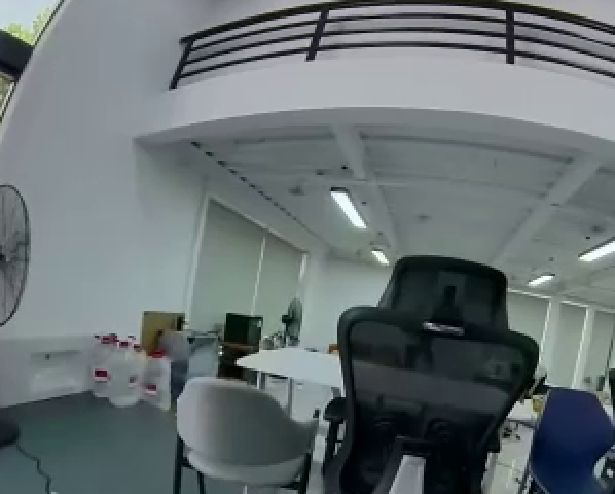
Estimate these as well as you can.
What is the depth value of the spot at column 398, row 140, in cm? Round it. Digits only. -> 291
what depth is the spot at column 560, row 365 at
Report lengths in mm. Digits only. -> 3660
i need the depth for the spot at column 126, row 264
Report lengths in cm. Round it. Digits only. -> 306
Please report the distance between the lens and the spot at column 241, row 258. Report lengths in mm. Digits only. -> 4995
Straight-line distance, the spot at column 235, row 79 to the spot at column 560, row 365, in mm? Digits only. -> 5591
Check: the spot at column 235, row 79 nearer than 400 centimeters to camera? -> Yes.
